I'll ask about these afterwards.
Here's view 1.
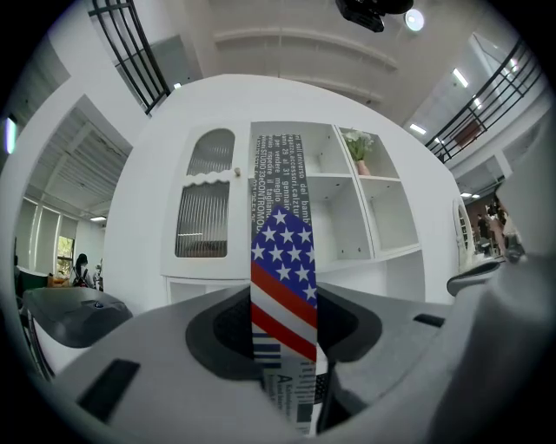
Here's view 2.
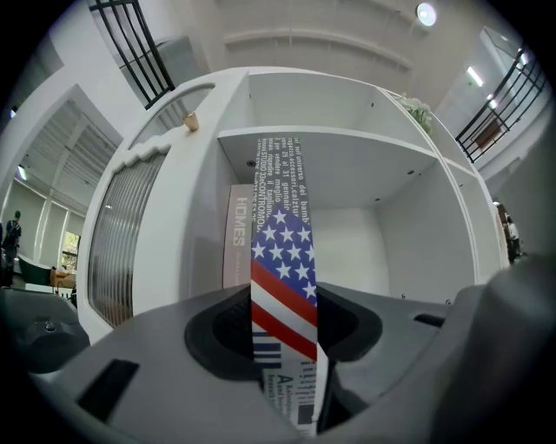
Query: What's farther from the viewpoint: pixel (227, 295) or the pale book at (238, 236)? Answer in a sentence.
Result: Of pixel (227, 295) and the pale book at (238, 236), the more distant from the viewpoint is the pale book at (238, 236).
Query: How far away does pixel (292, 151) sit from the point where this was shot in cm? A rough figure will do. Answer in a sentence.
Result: Looking through the camera, pixel (292, 151) is about 10 cm away.
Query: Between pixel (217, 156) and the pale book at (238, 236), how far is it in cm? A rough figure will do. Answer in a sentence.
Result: Measured point to point, the pale book at (238, 236) and pixel (217, 156) are 11 cm apart.
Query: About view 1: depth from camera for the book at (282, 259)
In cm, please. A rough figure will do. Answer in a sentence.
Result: The book at (282, 259) has a depth from the camera of 9 cm.
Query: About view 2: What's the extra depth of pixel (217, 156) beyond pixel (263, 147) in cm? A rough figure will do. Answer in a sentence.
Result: Depth-wise, pixel (217, 156) exceeds pixel (263, 147) by 5 cm.
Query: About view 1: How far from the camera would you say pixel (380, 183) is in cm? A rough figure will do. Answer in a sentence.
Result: Seen from the camera, pixel (380, 183) lies at a depth of 48 cm.
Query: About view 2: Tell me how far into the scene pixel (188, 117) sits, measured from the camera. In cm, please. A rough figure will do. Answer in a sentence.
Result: The distance between the lens and pixel (188, 117) is 11 cm.
